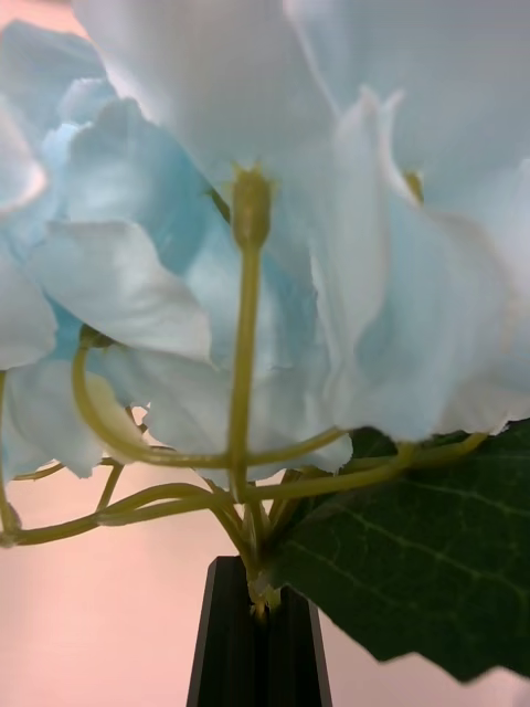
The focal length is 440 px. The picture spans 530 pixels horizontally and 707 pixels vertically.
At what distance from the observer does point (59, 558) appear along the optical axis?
0.713 feet

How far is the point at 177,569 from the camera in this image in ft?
0.743

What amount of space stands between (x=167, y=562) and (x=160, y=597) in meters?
0.017

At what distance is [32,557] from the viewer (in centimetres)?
21.5

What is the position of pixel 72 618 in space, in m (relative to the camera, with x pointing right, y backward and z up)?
(-0.095, -0.214, -0.132)

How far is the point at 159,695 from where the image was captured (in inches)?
8.46

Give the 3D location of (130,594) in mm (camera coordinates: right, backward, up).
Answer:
(-68, -220, -124)

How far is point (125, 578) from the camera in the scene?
221mm

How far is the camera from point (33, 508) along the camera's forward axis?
22.0cm

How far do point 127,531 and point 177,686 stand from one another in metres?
0.081

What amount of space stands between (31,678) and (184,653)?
73 mm

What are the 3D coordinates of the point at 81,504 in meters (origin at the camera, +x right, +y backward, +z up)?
(-0.094, -0.224, -0.078)

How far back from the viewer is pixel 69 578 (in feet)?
0.712

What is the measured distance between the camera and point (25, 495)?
22.0cm

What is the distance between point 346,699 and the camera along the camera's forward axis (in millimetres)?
230
